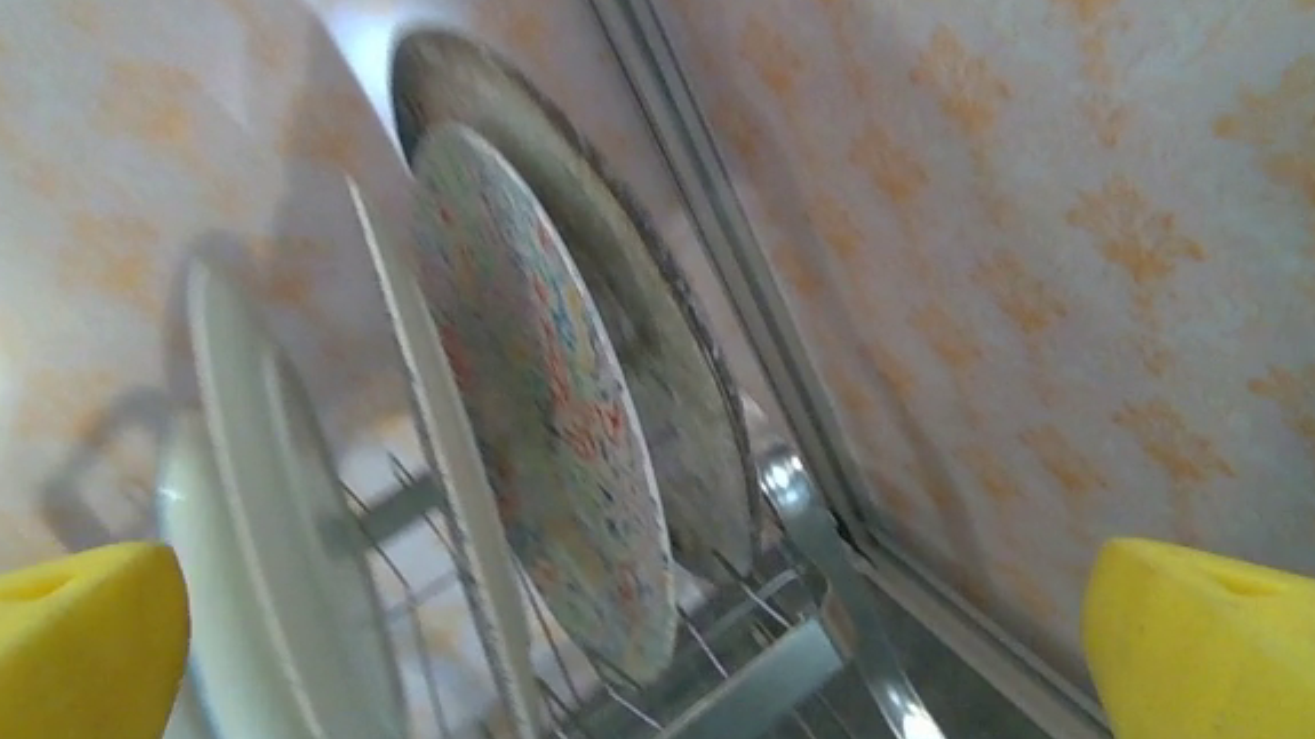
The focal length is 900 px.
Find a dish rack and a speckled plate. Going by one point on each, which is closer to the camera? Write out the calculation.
Dish rack: at (797, 621), depth ≈ 34.0 cm
Speckled plate: at (522, 335), depth ≈ 37.7 cm
Comparison: 34.0 < 37.7
Answer: dish rack
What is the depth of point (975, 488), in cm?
62.1
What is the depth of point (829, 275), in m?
0.615
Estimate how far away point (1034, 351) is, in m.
0.462
